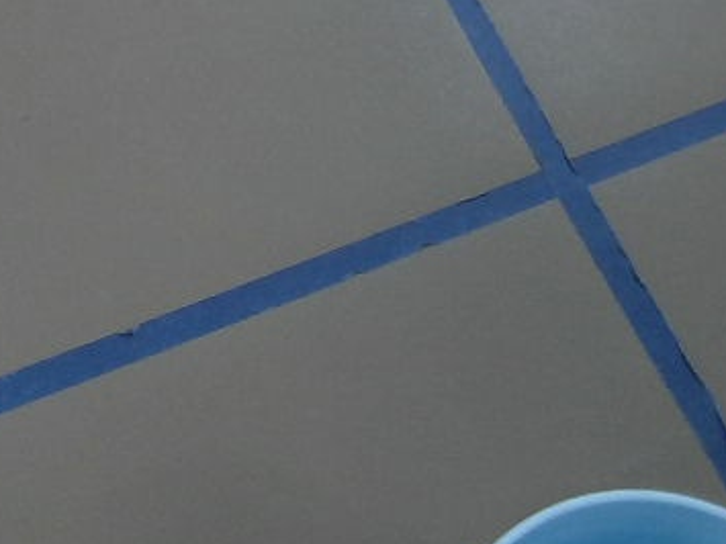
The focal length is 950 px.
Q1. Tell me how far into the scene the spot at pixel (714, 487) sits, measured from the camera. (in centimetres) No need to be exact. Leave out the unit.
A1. 25

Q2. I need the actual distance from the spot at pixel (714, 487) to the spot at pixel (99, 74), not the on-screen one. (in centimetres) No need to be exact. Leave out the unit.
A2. 21

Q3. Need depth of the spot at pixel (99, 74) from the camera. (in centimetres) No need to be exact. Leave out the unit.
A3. 29

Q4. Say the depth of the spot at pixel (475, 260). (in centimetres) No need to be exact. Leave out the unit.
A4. 27

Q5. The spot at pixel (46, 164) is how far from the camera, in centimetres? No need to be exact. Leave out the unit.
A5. 28

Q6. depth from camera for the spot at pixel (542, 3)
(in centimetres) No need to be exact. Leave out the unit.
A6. 31

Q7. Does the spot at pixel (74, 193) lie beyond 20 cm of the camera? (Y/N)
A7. Y

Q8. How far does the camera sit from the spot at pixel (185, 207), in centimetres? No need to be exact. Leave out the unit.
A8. 28

